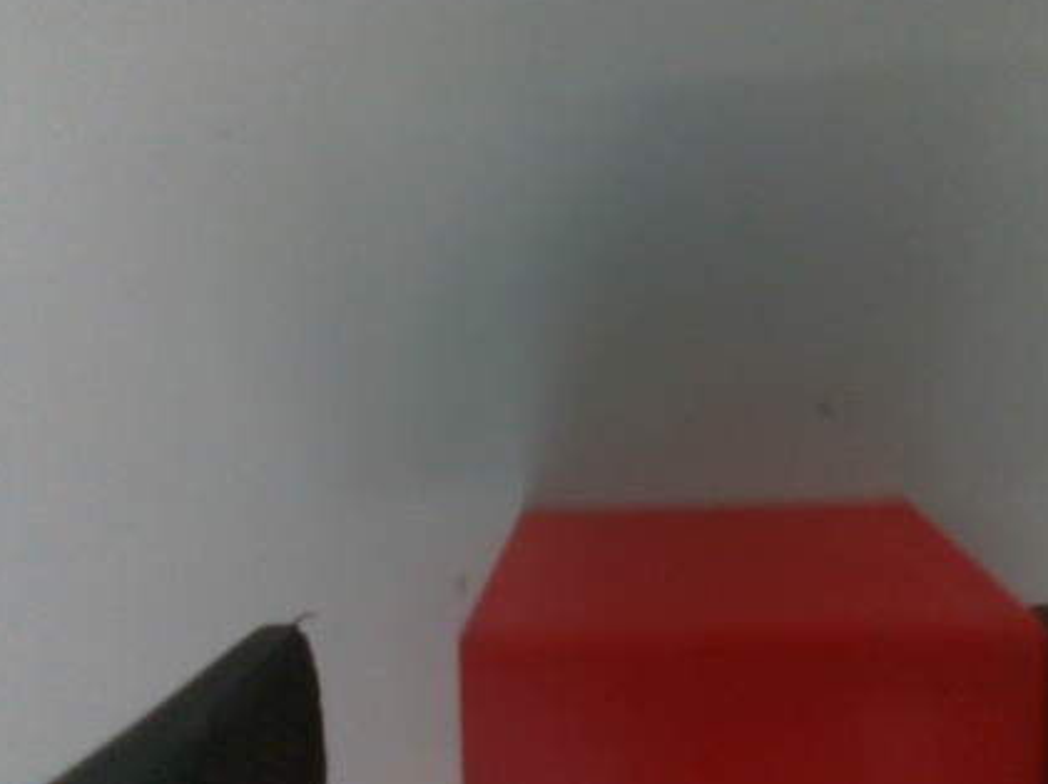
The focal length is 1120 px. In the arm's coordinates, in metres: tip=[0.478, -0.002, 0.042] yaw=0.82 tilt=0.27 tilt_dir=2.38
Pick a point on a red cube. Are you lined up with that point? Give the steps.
Red cube: pixel (748, 688)
Spot straight below the gripper: (672, 689)
Offset right in the image ~ 0.007 m
Offset up in the image ~ 0.006 m
Image right, in the arm's axes = (cos(yaw), sin(yaw)) = (cos(0.82), sin(0.82)) = (0.682, 0.731)
Image up, in the arm's axes = (-sin(yaw), cos(yaw)) = (-0.731, 0.682)
Move = offset right * image right + offset up * image up = 0.007 * (0.682, 0.731) + 0.006 * (-0.731, 0.682) = (0.000, 0.009) m
Target = tip + move = (0.478, -0.002) + (0.000, 0.009) = (0.478, 0.007) m
Distance to move = sqrt(0.000**2 + 0.009**2) = 0.009 m
Lined up (within 0.02 m)? 0.009 < 0.02, so yes
